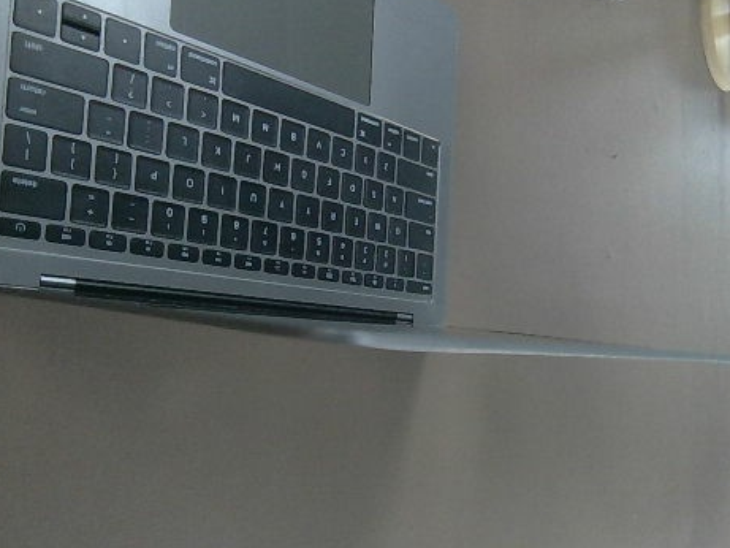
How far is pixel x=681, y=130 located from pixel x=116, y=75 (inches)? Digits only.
26.9
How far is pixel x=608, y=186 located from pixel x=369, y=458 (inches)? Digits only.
15.1
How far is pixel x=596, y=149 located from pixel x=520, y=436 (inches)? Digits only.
10.7
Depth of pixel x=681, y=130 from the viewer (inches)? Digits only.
32.6
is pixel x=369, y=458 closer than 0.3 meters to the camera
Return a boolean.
false
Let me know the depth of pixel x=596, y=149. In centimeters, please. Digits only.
67.5
